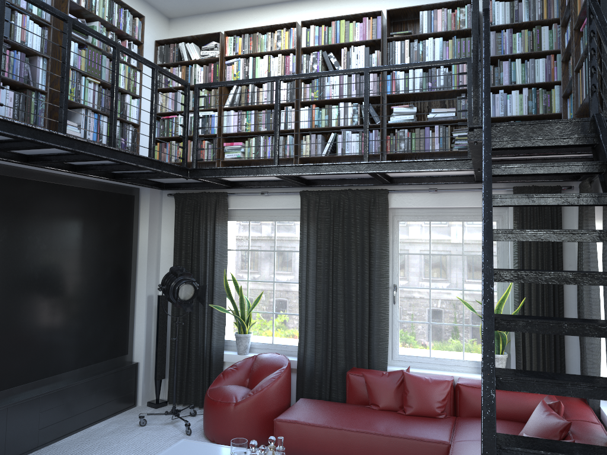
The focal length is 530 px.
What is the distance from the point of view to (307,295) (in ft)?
17.7

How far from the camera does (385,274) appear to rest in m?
5.21

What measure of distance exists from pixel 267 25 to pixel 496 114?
100 inches

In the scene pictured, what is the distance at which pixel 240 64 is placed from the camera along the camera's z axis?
226 inches

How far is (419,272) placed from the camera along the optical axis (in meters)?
5.32

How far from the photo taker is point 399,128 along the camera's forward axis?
5.30m

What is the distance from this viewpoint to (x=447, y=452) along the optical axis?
395 centimetres

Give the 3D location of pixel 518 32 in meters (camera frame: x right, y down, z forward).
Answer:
(2.04, -1.65, 4.97)

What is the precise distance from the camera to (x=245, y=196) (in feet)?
19.3

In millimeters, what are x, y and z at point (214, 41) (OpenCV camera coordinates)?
(-996, -1840, 5865)

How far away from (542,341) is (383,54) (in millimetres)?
3093

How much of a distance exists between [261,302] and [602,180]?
3954 millimetres

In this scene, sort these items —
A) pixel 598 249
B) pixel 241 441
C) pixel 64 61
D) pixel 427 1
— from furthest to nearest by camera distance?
pixel 427 1 → pixel 598 249 → pixel 241 441 → pixel 64 61

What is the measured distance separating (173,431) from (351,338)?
6.33ft

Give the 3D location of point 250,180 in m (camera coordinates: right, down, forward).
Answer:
(-0.58, -0.29, 5.75)

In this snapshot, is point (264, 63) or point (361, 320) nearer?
point (361, 320)

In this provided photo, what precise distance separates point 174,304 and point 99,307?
85cm

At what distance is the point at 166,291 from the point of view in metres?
5.18

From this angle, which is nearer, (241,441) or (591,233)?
(591,233)

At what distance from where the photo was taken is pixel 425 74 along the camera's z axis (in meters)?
5.05

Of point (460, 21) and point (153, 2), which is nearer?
point (460, 21)

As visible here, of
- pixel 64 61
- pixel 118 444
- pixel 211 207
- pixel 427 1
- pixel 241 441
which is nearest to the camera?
pixel 64 61

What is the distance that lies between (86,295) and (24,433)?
131 centimetres
